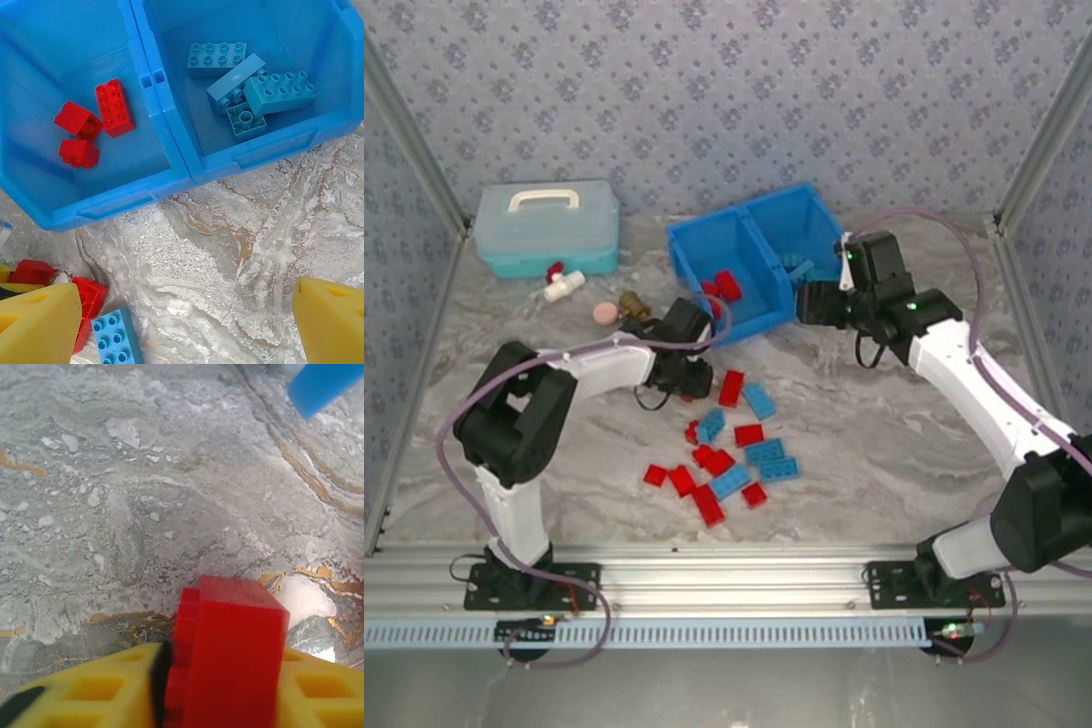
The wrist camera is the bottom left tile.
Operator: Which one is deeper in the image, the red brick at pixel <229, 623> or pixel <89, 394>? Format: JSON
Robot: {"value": "pixel <89, 394>"}
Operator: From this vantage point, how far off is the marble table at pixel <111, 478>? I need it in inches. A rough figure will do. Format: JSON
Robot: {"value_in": 4}
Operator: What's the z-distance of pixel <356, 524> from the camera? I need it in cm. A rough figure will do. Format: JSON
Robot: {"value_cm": 9}
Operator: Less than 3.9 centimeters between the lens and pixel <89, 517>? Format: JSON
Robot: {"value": false}
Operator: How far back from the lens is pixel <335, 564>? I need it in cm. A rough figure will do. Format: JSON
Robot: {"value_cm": 9}
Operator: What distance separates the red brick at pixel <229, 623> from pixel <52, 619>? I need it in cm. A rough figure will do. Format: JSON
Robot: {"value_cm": 6}
